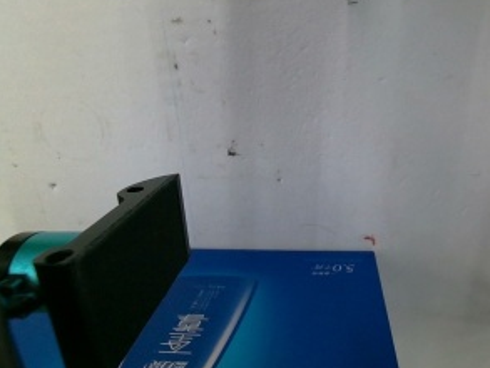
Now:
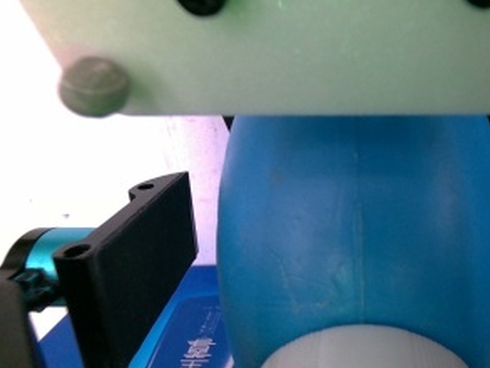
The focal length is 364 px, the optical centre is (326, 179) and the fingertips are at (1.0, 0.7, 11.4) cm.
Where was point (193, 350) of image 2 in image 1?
[183, 324]
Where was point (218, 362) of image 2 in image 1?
[211, 336]
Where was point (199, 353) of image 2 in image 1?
[190, 328]
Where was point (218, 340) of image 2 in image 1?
[210, 316]
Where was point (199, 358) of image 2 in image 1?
[190, 332]
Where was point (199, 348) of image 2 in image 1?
[190, 323]
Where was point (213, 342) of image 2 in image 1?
[205, 317]
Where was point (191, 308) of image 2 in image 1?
[183, 286]
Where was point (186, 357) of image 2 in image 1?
[176, 330]
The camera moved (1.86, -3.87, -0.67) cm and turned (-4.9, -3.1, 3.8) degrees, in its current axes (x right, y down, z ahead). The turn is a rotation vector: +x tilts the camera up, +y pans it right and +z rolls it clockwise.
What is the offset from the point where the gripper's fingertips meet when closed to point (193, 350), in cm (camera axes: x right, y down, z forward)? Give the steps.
Match in image 1: (183, 324)
Lens distortion: small
With the camera's turn undone = (183, 324) rotated by (4.9, 3.1, -3.8) degrees = (218, 295)
Disparity in y = 295 - 350 = -55 px
Pixels from centre = 295 - 179 = 116 px
Depth = (focal length · move down - pixels from centre · move ahead) / disparity = (364 · (-3.87) - 116 · (-0.67)) / (-55) = (-1408.68 - (-77.72)) / (-55) = -1330.96 / (-55) = 24.2 cm
Right of the camera = (x - centre x) · depth / focal length = (193 - 326) · 24.2 / 364 = -8.8 cm
Down from the camera = (y - centre y) · depth / focal length = (350 - 179) · 24.2 / 364 = 11.4 cm
From the fingertips = (right, down, depth) - fingertips = (-8.8, 11.4, 24.2) - (1.0, 0.7, 11.4) = (-9.8, 10.7, 12.8) cm
Between the fingers? no
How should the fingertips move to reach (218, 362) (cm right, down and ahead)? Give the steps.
Match in image 1: (211, 336)
Lens distortion: small
With the camera's turn undone = (211, 336) rotated by (4.9, 3.1, -3.8) degrees = (245, 305)
Disparity in y = 305 - 362 = -57 px
Pixels from centre = 305 - 179 = 126 px
Depth = (focal length · move down - pixels from centre · move ahead) / disparity = (364 · (-3.87) - 126 · (-0.67)) / (-57) = (-1408.68 - (-84.42)) / (-57) = -1324.26 / (-57) = 23.2 cm
Right of the camera = (x - centre x) · depth / focal length = (218 - 326) · 23.2 / 364 = -6.9 cm
Down from the camera = (y - centre y) · depth / focal length = (362 - 179) · 23.2 / 364 = 11.7 cm
From the fingertips = (right, down, depth) - fingertips = (-6.9, 11.7, 23.2) - (1.0, 0.7, 11.4) = (-7.9, 11.0, 11.8) cm
Between the fingers? no
